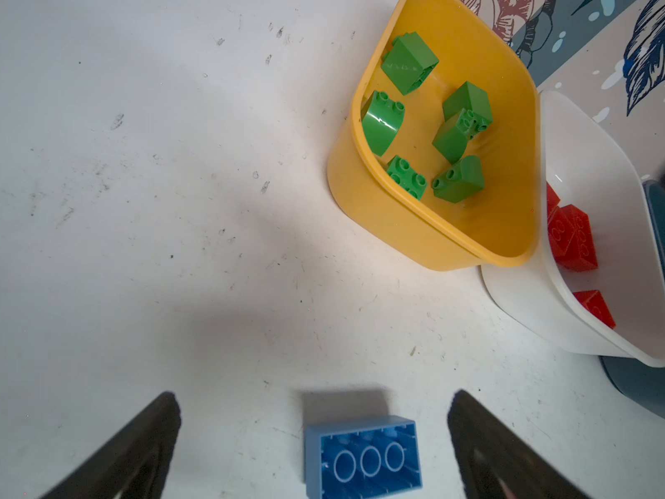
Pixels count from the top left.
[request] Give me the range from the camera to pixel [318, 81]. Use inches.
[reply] ~10.0 in
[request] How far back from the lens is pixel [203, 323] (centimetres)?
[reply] ~15.7 cm
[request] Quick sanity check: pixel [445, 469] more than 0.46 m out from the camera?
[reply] no
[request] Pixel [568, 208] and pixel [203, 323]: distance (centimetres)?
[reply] ~39.2 cm
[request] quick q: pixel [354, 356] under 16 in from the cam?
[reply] yes
